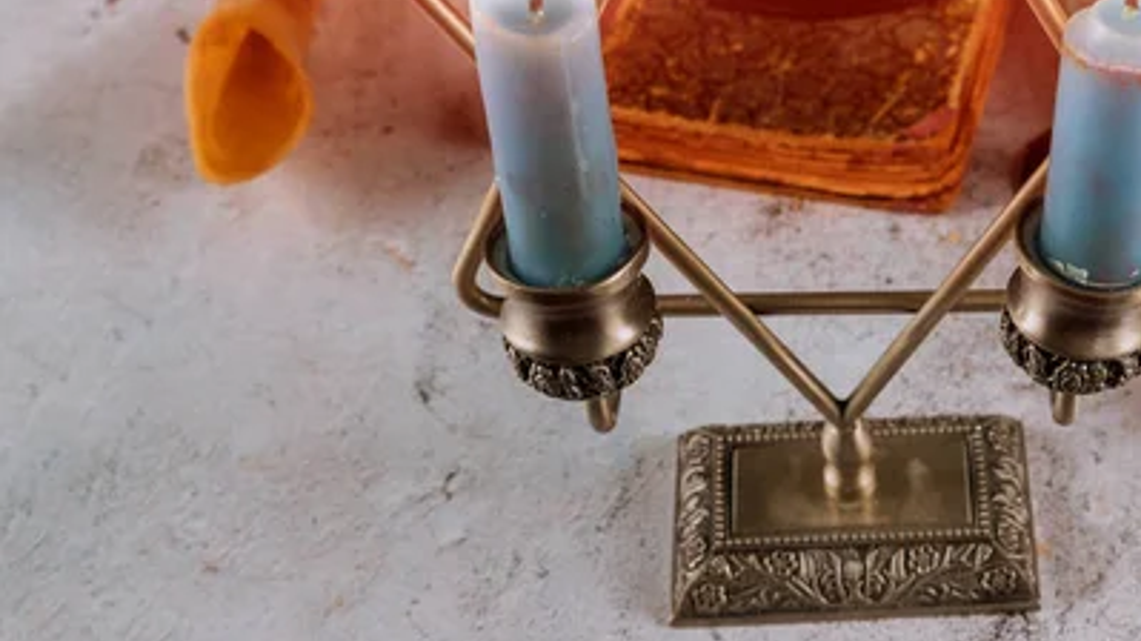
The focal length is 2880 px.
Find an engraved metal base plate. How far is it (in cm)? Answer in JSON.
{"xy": [853, 545], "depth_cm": 73.1}
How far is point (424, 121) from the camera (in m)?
0.852
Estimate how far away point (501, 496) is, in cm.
75.5
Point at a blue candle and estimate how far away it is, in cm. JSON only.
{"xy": [547, 118], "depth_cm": 58.3}
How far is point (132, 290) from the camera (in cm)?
80.7
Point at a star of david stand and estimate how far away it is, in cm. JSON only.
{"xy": [827, 467], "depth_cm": 73.9}
